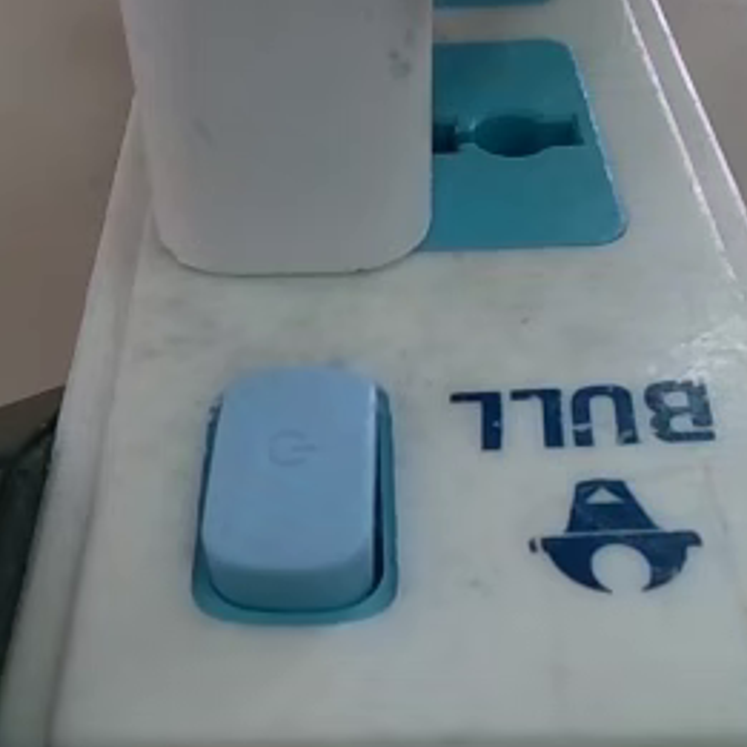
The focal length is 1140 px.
Please report the distance between the lens and the pale blue switch. Answer in cm. Tell me briefly.
Answer:
That's 7.2 cm.
I'm about to grab the pale blue switch. How wide is it (cm)? Tell me briefly.
Answer:
That'd be about 1.1 cm.
